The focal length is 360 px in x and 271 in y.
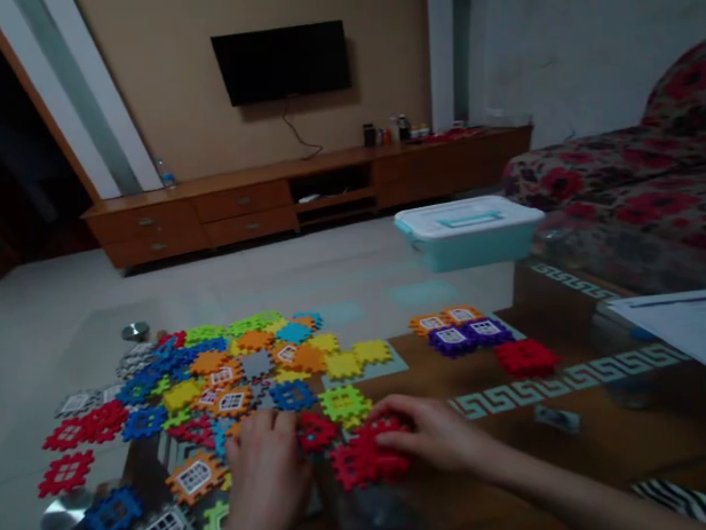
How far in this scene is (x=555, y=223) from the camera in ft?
4.224

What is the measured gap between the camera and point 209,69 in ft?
5.574

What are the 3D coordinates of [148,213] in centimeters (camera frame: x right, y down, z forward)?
(-104.0, -34.7, 168.3)

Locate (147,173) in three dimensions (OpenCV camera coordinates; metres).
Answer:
(-1.186, -0.701, 1.878)

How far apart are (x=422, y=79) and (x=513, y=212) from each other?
2.154 metres

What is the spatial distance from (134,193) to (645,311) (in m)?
2.275

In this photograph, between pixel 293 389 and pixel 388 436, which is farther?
pixel 293 389

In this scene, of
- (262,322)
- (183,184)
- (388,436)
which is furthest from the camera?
(183,184)

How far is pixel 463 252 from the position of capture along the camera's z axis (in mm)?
753

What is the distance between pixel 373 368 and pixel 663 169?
1.430 metres

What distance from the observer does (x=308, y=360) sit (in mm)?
548

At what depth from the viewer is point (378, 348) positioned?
0.574 meters

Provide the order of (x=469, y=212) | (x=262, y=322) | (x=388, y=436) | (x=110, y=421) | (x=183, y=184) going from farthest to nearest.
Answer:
(x=183, y=184), (x=469, y=212), (x=262, y=322), (x=110, y=421), (x=388, y=436)

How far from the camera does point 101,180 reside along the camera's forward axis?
1.823 metres

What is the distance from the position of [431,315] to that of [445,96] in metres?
2.421

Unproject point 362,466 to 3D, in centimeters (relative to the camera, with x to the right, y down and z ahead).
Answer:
(0.6, 26.3, 39.1)

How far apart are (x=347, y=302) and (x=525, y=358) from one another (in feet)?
2.378

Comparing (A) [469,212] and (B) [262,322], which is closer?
(B) [262,322]

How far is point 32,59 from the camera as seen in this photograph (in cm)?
130.4

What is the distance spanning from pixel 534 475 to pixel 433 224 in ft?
1.815

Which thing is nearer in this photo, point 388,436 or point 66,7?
point 388,436

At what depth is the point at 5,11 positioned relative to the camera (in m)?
1.148

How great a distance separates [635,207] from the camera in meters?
1.150
